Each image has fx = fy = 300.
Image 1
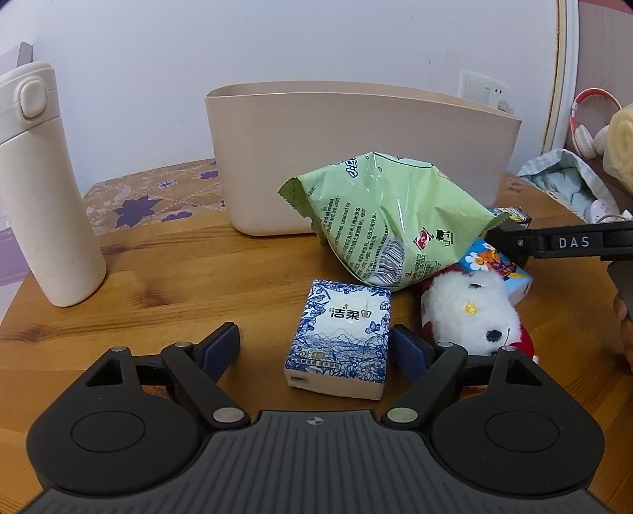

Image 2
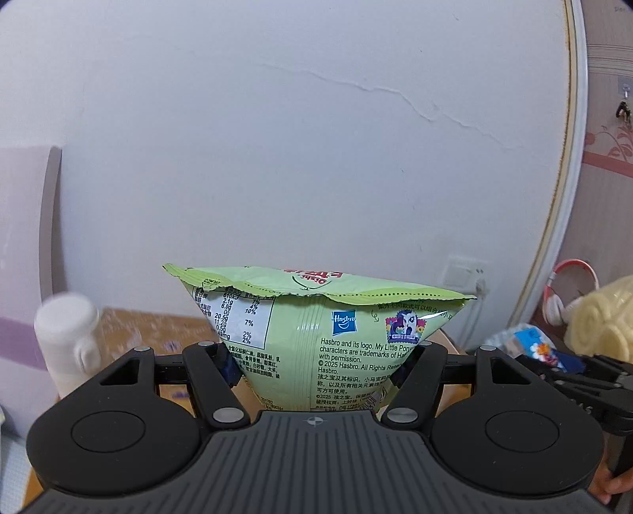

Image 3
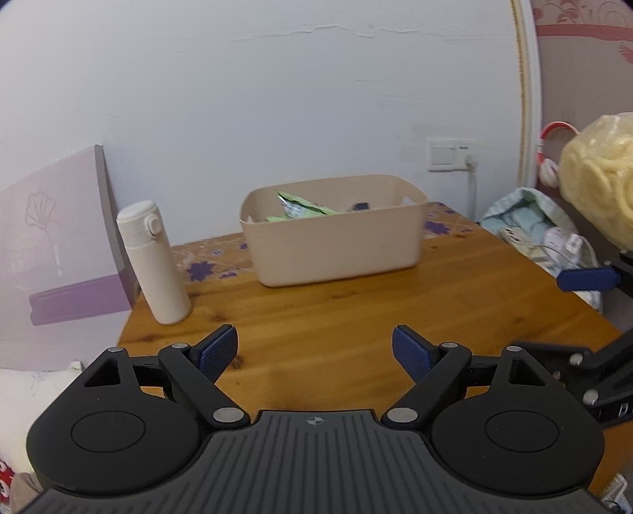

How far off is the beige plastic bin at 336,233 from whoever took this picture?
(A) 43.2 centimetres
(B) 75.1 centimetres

A

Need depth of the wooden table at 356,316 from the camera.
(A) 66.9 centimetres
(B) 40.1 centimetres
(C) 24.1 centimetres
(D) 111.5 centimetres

B

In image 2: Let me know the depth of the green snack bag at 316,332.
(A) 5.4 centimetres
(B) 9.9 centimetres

B

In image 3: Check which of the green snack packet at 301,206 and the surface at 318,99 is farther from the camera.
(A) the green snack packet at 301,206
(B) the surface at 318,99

B

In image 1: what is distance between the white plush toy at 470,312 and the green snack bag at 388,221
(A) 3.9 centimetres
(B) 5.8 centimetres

B

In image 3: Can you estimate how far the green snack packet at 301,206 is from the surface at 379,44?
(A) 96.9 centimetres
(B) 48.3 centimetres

B

